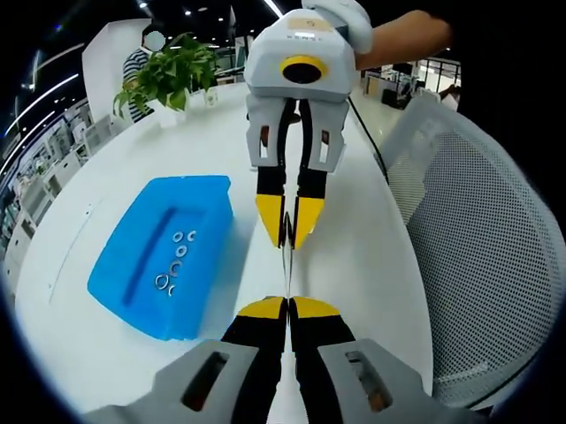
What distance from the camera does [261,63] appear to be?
8.1cm

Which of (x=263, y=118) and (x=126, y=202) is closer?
(x=263, y=118)

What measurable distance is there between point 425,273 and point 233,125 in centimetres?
52.6

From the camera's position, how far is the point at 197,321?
12.7cm

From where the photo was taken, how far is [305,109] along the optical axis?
139 millimetres

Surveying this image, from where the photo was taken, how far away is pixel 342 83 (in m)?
0.096

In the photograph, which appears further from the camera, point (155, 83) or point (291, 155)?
point (155, 83)

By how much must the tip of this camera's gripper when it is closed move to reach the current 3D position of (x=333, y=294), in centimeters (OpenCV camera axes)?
(3.9, 1.5, 3.7)

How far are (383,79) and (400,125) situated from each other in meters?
5.554

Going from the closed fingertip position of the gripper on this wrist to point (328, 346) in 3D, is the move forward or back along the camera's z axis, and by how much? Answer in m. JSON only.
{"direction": "back", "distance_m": 0.061}

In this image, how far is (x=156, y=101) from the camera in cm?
43.1

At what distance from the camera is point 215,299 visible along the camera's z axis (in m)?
0.150

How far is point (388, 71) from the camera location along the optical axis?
3.551m

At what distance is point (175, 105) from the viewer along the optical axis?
442 millimetres

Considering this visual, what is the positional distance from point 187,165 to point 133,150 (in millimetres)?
339

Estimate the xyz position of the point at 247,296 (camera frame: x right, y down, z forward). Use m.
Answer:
(-0.035, 0.075, 0.153)

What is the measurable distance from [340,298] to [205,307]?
0.123 meters

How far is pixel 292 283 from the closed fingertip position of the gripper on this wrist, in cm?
4.7

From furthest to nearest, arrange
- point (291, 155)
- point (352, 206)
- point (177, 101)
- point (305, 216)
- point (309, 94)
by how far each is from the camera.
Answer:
point (177, 101)
point (291, 155)
point (352, 206)
point (305, 216)
point (309, 94)

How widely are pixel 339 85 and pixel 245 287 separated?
0.180 meters

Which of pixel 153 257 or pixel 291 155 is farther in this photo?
pixel 291 155

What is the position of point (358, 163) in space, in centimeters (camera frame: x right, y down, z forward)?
(12.7, -8.6, 30.5)

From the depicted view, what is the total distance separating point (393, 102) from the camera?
3739mm

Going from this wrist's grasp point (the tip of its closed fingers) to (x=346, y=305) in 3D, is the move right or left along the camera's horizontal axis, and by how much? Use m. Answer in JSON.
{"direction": "right", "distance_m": 0.049}

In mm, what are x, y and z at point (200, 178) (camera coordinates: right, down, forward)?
(-98, -38, 193)

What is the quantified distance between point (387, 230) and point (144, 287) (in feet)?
0.939

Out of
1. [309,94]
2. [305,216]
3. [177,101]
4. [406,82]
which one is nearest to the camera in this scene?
[309,94]
